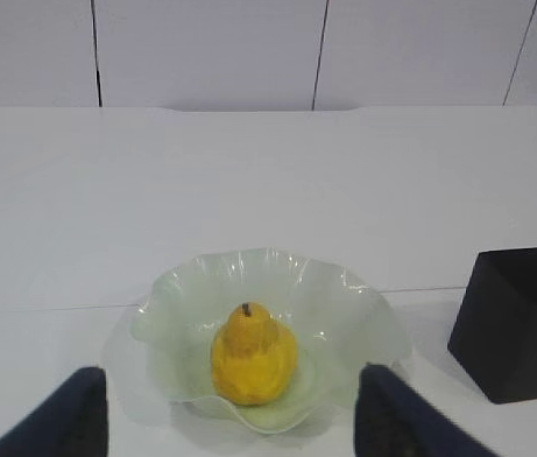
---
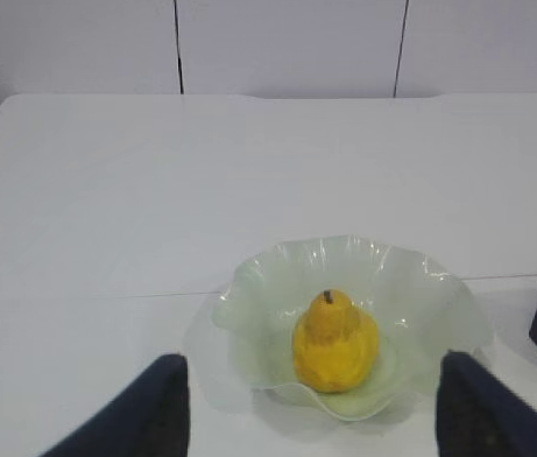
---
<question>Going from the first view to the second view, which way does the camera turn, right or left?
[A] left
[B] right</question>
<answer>A</answer>
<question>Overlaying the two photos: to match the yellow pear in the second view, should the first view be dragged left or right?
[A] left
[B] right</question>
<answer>B</answer>
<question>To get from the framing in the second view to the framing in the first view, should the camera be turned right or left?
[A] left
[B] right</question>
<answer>B</answer>
